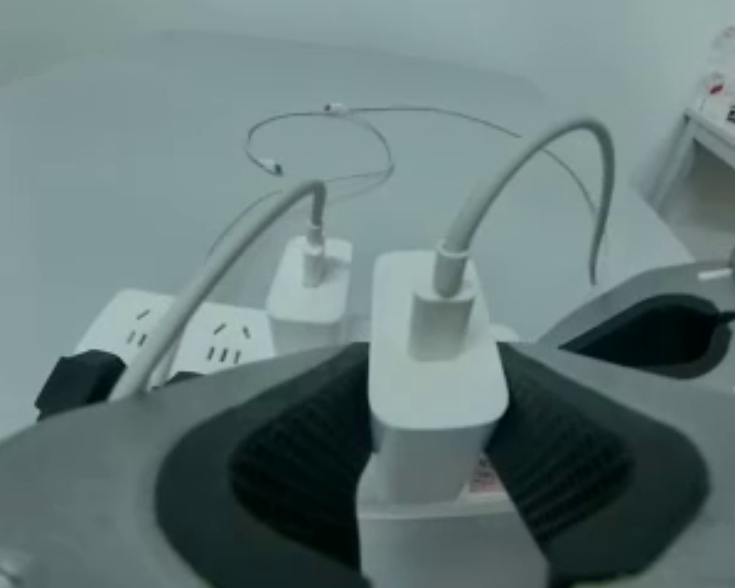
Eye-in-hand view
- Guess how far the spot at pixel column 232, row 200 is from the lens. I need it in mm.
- Approx. 321 mm.
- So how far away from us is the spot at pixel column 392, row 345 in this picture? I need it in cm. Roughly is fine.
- Approx. 10 cm.
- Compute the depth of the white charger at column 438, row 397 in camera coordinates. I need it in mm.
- Approx. 95 mm.
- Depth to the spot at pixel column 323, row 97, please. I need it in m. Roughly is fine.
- Approx. 0.52 m.
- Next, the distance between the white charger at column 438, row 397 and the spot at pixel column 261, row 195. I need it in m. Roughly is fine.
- Approx. 0.28 m.
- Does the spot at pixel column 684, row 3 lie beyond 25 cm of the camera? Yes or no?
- Yes.
